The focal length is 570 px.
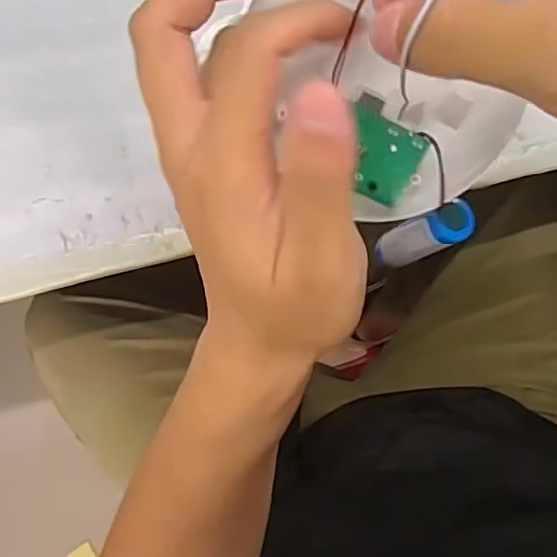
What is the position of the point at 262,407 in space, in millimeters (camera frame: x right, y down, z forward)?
(-6, 50, 226)

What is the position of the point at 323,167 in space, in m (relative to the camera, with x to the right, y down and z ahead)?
(0.013, -0.032, 0.159)

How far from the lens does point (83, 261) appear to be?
1.281 ft

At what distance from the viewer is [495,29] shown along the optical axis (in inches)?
5.40

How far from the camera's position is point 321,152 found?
15.7 cm

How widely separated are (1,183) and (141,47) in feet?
0.823

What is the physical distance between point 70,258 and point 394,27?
29.5 centimetres

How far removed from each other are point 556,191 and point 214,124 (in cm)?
51.2

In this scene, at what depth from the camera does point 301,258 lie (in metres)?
0.171

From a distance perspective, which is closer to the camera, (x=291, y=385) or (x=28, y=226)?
(x=291, y=385)

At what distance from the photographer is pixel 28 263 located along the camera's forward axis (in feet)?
1.278

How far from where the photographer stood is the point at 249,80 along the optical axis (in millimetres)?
163

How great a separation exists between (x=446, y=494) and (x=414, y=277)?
20.44 inches

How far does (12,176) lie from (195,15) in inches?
10.13

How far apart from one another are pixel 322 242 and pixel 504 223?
0.502 meters

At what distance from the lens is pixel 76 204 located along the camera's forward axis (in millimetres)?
389

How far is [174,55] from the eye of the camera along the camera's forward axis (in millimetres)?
181

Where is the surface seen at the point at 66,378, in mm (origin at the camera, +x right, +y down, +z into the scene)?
(-220, 101, 601)

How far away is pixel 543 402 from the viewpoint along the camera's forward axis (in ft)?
1.703
